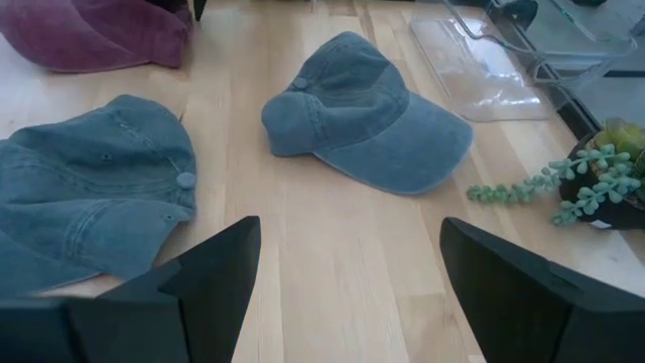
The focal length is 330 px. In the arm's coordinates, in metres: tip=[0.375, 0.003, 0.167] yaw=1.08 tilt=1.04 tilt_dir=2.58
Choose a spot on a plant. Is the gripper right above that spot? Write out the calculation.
Plant: at (595, 187)
Going straight down, the gripper lands at: (310, 352)
Error right in the picture: about 0.246 m
Error up in the picture: about 0.123 m
Picture right, in the arm's axes = (cos(yaw), sin(yaw)) = (cos(1.08), sin(1.08)) = (0.471, 0.882)
Picture up, in the arm's axes = (-sin(yaw), cos(yaw)) = (-0.882, 0.471)
Move = error right * picture right + error up * picture up = 0.246 * (0.471, 0.882) + 0.123 * (-0.882, 0.471) = (0.007, 0.275) m
Target = tip + move = (0.375, 0.003) + (0.007, 0.275) = (0.382, 0.278) m
Distance to move = sqrt(0.007^2 + 0.275^2) = 0.275 m
Lined up (within 0.02 m)? 0.275 >= 0.02, so no
